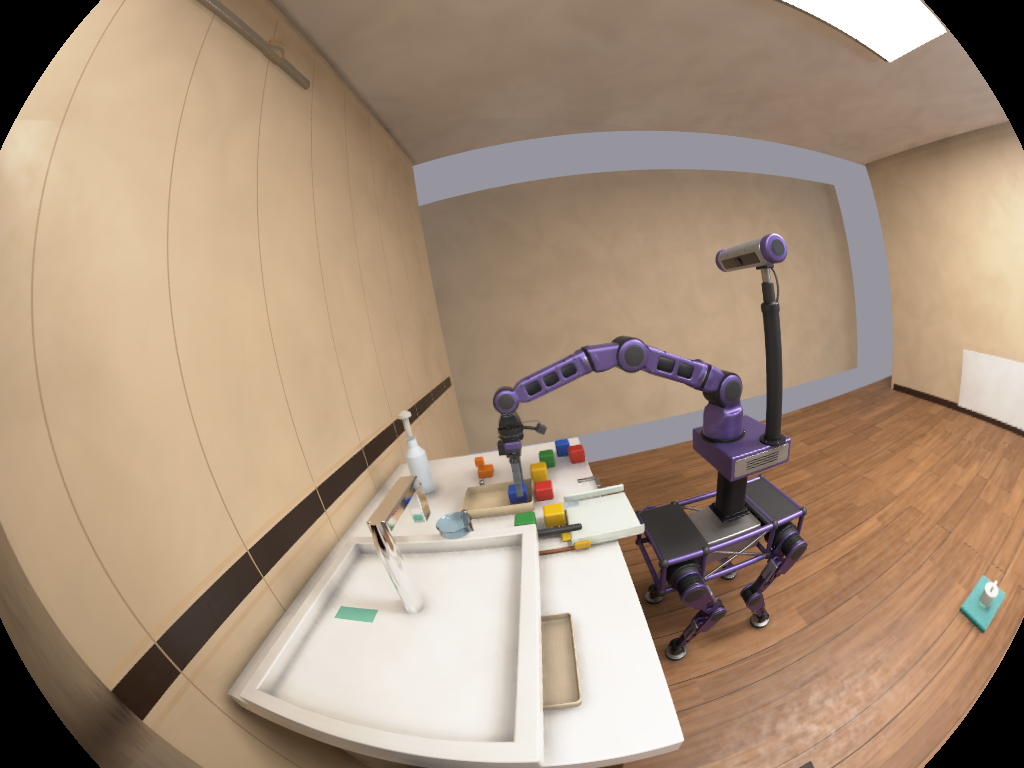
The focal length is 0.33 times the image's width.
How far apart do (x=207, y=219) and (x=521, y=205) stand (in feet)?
10.45

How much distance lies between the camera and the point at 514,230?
323.5cm

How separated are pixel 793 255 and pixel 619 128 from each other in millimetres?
2965

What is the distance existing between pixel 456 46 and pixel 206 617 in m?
2.13

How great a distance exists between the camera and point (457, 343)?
349.6 cm

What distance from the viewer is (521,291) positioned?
3.36 m

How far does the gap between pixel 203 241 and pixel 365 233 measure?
0.93 meters

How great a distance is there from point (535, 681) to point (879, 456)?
3.10 meters

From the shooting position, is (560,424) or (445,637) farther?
(560,424)

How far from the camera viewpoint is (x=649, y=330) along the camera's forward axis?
3.38 meters

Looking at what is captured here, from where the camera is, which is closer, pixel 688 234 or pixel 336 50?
pixel 336 50

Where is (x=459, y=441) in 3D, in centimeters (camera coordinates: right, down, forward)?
(-37.4, 41.0, 237.5)

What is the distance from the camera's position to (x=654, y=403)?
353.3cm

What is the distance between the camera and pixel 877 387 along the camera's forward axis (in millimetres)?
2472

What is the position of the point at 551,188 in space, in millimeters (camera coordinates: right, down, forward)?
(412, -2040, 3123)

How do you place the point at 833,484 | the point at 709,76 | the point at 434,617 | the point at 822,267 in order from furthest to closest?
the point at 822,267, the point at 833,484, the point at 709,76, the point at 434,617

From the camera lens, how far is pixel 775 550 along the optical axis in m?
0.85

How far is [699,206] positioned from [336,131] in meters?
3.63

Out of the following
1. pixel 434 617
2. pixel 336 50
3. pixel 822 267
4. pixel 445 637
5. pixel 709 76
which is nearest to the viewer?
pixel 445 637

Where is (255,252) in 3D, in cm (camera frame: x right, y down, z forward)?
(-64.7, -33.2, 63.9)

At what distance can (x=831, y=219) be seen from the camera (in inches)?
113.35

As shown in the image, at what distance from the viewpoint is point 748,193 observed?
2959 mm

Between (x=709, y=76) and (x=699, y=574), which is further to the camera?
(x=709, y=76)
